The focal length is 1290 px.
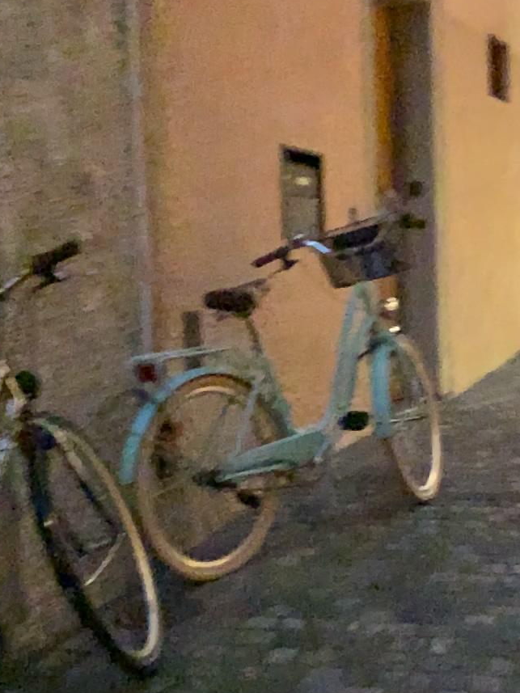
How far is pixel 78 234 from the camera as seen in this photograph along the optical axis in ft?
12.4

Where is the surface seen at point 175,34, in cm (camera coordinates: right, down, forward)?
(-28, -104, 446)

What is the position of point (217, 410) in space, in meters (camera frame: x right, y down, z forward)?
(-0.13, 0.21, 4.13)

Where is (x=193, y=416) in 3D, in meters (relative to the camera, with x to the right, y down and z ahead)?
(-0.21, 0.22, 4.12)

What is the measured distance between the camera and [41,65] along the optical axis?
3.66m

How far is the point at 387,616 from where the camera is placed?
349cm

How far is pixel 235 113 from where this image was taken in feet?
16.1

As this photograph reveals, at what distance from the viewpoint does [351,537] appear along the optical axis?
433cm

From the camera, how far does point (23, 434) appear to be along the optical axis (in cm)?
311

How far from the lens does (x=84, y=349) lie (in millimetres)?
3791

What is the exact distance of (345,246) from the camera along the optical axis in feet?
16.1

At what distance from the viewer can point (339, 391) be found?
4.45m
